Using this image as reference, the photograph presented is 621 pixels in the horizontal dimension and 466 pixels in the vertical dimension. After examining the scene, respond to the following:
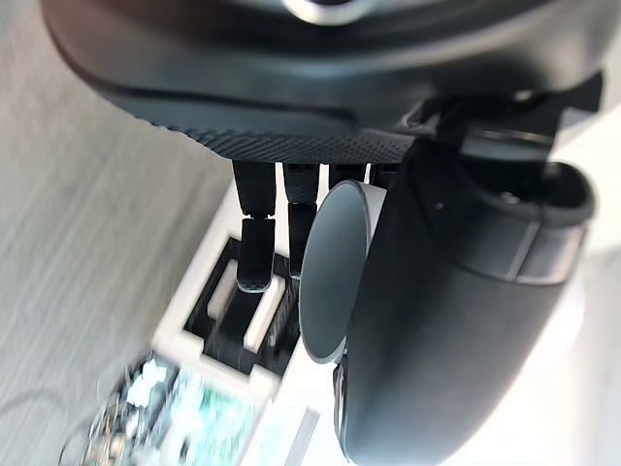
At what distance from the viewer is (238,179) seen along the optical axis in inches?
5.32

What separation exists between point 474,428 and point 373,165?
0.326 ft

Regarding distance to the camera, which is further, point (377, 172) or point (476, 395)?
point (377, 172)

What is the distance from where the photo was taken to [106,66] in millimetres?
44

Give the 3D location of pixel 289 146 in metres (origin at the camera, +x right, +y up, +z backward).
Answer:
(-0.010, 0.030, -0.086)

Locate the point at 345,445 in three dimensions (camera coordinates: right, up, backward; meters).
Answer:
(0.006, -0.051, -0.074)

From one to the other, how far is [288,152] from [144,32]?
5.8cm

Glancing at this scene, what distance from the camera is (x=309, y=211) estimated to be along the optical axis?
167 millimetres

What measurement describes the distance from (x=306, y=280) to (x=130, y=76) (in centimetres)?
12.4

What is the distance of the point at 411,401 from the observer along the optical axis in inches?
2.39

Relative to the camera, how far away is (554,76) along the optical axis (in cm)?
4.1

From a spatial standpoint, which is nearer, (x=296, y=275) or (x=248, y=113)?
(x=248, y=113)

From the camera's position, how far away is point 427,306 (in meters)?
0.053

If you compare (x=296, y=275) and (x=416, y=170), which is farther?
(x=296, y=275)

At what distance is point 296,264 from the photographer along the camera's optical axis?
6.85 inches

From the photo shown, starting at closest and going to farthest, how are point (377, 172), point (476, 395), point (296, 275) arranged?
point (476, 395), point (377, 172), point (296, 275)

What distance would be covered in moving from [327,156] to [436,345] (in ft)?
0.230

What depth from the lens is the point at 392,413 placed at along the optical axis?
63 millimetres

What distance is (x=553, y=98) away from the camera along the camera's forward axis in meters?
0.044

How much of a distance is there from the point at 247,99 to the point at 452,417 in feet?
0.244

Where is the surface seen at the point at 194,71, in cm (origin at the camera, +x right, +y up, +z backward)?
(-1.9, 2.6, -4.3)

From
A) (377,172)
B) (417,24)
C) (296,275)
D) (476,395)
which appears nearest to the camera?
(417,24)
